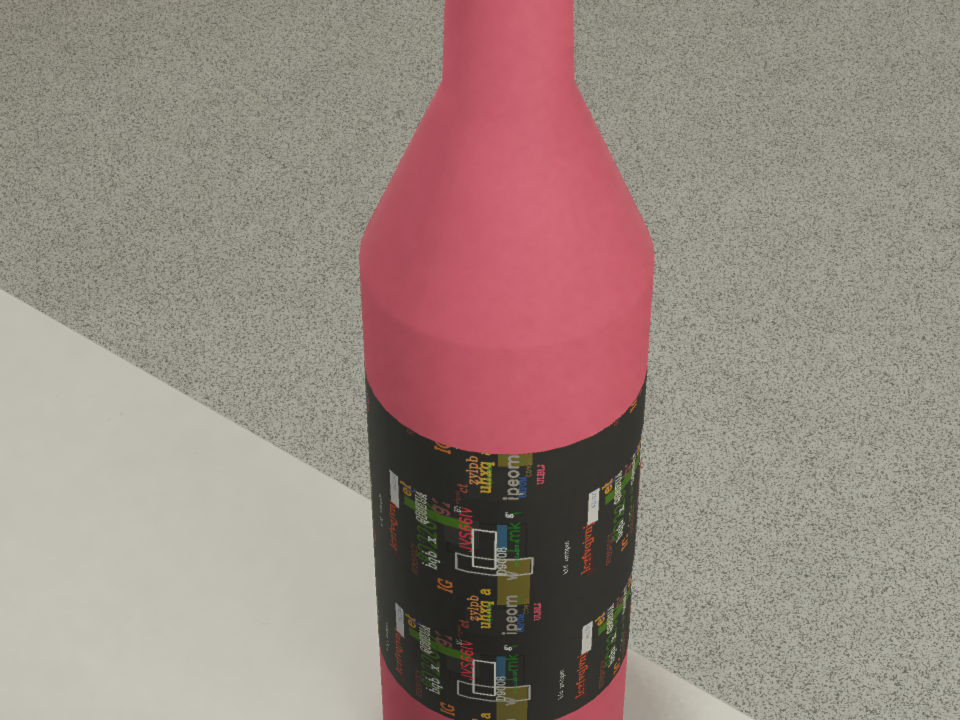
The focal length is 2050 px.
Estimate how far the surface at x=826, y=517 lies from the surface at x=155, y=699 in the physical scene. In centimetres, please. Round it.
Around 112 cm.
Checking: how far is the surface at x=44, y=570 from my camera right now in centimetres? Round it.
Around 70 cm.
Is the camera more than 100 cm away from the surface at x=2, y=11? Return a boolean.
True
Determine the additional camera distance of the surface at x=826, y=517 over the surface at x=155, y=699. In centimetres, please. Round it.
Around 105 cm.
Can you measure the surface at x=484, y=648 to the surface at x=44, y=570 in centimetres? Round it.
Around 19 cm.
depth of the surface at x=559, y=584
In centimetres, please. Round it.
Around 56 cm.
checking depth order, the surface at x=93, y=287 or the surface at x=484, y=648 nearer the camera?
The surface at x=484, y=648.
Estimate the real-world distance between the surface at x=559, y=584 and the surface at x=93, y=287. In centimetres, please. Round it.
Around 144 cm.
